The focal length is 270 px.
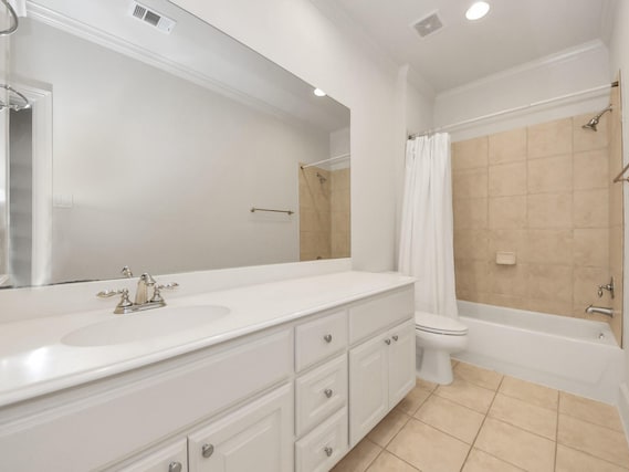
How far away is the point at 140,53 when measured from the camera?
3.57 ft

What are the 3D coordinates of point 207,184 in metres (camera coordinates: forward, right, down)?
(1.28, -0.50, -0.24)

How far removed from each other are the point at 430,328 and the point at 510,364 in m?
0.73

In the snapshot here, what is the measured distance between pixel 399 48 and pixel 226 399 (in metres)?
2.60

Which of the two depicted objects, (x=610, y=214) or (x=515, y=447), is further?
(x=610, y=214)

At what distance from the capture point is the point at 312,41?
1690 millimetres

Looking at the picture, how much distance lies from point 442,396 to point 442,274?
34.3 inches

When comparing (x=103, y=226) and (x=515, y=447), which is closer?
(x=103, y=226)

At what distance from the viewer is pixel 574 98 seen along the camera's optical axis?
2171 mm

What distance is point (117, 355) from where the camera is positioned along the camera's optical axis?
0.59 m

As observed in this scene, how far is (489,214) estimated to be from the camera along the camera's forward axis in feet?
8.43

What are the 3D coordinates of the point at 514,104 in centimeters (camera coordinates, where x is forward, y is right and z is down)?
(247, 183, -120)

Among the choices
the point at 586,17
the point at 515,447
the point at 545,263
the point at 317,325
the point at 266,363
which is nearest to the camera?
the point at 266,363

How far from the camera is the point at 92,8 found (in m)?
0.98

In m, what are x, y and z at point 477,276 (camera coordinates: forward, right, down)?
(2.64, 1.59, 0.40)

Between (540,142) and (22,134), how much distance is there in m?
3.25

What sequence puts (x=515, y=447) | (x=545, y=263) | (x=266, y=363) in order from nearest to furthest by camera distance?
1. (x=266, y=363)
2. (x=515, y=447)
3. (x=545, y=263)

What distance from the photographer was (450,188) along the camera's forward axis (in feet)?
7.46

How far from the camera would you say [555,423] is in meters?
1.48

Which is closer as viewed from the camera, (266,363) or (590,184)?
(266,363)

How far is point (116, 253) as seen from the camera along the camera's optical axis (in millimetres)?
1015

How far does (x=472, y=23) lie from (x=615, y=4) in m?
0.78

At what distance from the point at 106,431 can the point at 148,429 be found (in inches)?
3.3
